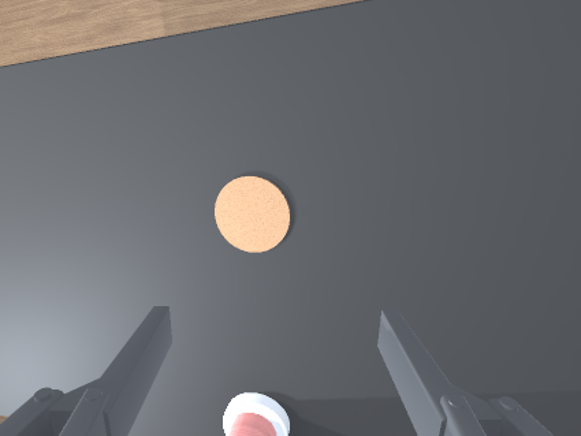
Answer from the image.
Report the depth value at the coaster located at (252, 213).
About 39.1 cm.
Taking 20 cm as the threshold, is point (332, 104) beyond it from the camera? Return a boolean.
True
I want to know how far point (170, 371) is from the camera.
About 47.9 cm.
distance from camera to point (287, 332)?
About 42.5 cm.
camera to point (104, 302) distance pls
About 47.2 cm.
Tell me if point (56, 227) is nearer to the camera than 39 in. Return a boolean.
True
